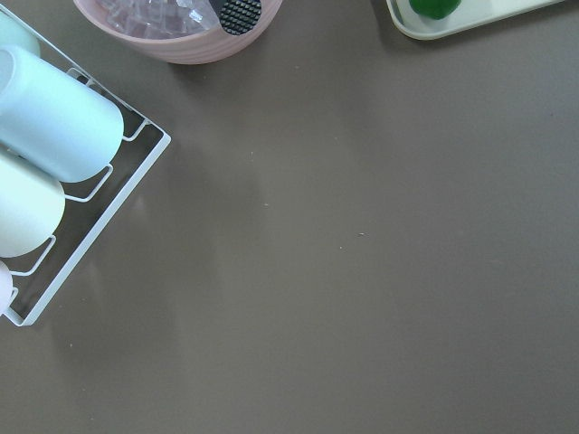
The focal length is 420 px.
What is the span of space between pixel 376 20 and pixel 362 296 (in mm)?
262

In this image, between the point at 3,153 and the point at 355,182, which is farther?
the point at 355,182

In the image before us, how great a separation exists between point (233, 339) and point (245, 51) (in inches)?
10.89

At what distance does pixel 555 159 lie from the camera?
0.361 metres

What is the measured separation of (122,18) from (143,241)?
19.8 centimetres

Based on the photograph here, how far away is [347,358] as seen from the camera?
356 mm

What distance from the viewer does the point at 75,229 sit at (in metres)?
0.406

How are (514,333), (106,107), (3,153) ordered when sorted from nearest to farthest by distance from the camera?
(3,153)
(106,107)
(514,333)

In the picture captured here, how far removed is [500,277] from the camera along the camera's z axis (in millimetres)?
351

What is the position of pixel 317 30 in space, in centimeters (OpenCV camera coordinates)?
(2.6, -18.5, 41.0)

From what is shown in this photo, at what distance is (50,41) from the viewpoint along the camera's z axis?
17.35 inches

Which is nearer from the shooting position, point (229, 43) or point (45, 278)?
point (229, 43)

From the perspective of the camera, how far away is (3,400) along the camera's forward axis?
1.280 feet

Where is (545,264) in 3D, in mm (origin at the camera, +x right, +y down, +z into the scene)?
(212, 37, 348)

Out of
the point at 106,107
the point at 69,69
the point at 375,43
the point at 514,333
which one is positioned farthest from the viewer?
the point at 69,69

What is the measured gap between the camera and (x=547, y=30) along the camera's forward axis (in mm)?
380

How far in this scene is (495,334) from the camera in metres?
0.344

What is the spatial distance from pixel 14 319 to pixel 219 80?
0.987ft

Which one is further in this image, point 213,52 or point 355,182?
point 355,182

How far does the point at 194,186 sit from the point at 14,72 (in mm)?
174

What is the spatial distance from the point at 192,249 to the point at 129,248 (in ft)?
0.202

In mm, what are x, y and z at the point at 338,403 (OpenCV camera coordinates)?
(41, 154, 351)

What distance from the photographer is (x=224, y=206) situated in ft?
1.289
